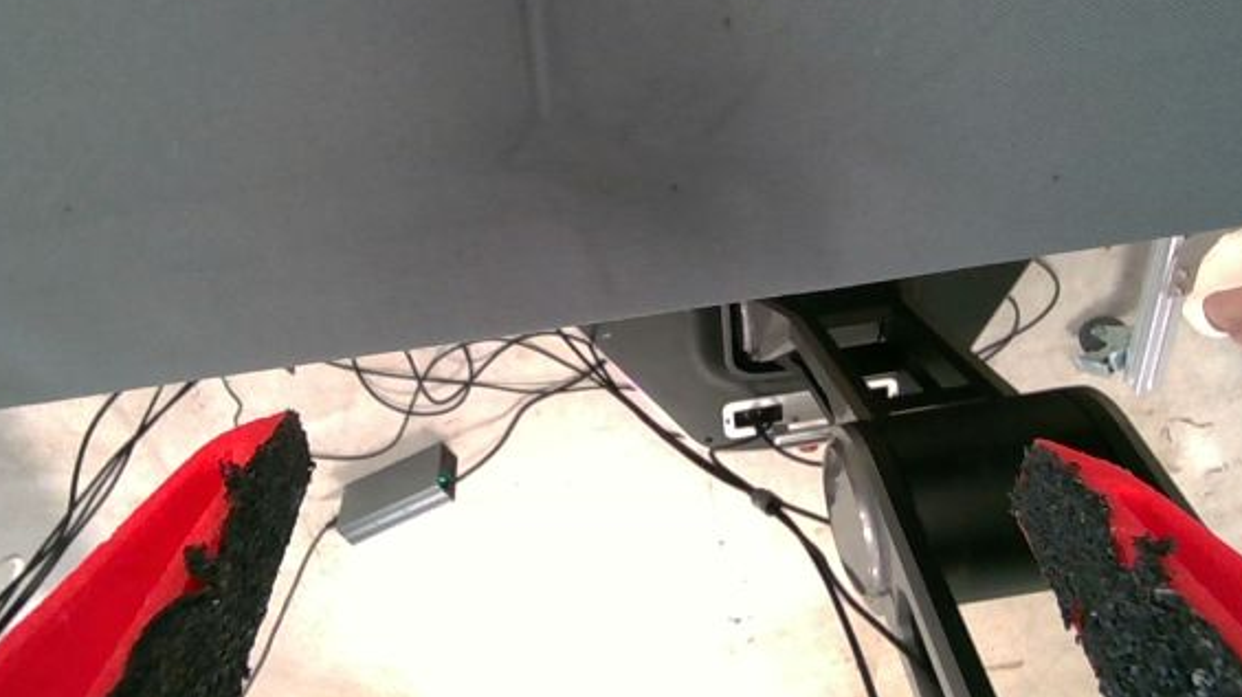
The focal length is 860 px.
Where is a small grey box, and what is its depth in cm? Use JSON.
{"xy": [412, 487], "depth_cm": 141.5}
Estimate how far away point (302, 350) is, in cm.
24.7
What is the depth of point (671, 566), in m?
1.69
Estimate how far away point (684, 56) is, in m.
0.21
